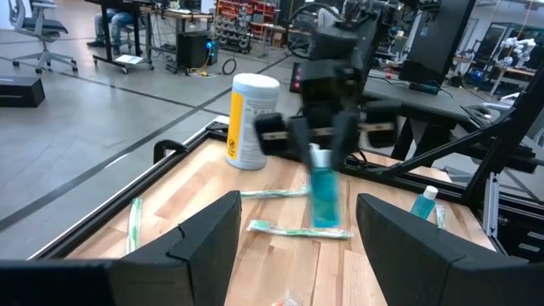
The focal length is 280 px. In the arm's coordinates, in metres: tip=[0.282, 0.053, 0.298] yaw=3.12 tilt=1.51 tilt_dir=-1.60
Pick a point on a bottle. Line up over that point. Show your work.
Bottle: at (325, 197)
Spot straight below the gripper: below the picture
Offset right in the picture ≈ 0.064 m
Offset up in the picture ≈ 0.176 m
Picture right, in the arm's axes = (cos(yaw), sin(yaw)) = (cos(3.12), sin(3.12)) = (-1.000, 0.022)
Picture up, in the arm's axes = (-sin(yaw), cos(yaw)) = (-0.022, -1.000)
Move = offset right × picture right + offset up × picture up = 0.064 × (-1.000, 0.022) + 0.176 × (-0.022, -1.000) = (-0.068, -0.175) m
Target = tip + move = (0.282, 0.053) + (-0.068, -0.175) = (0.214, -0.122) m
Distance to move = √((-0.068)² + (-0.175)²) = 0.188 m
Already lined up (within 0.02 m)? 0.188 ≥ 0.02, so no
